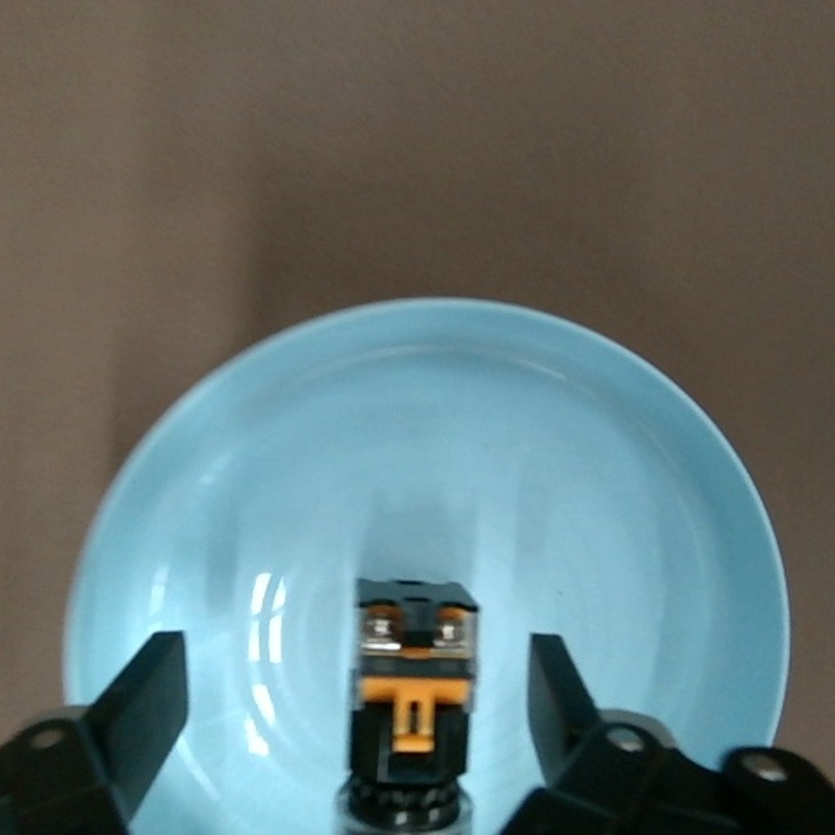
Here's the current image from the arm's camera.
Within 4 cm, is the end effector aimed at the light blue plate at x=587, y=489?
no
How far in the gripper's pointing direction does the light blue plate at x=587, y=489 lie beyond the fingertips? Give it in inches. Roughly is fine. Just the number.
1
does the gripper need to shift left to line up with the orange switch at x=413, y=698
no
